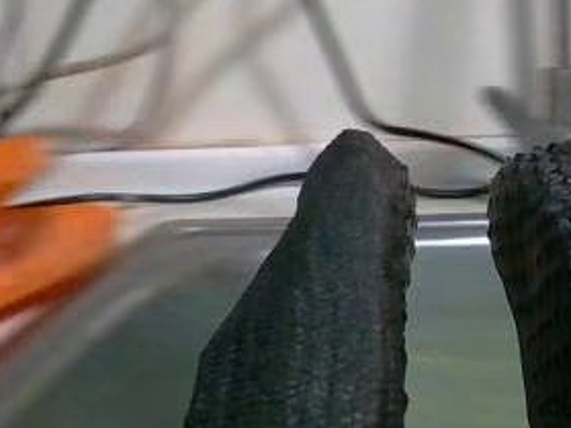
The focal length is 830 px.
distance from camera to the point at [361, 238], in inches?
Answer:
3.0
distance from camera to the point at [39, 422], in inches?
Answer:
14.0
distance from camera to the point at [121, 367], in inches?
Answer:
16.5
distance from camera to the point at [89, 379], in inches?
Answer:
15.5
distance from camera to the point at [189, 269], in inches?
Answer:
19.0
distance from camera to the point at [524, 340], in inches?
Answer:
3.4
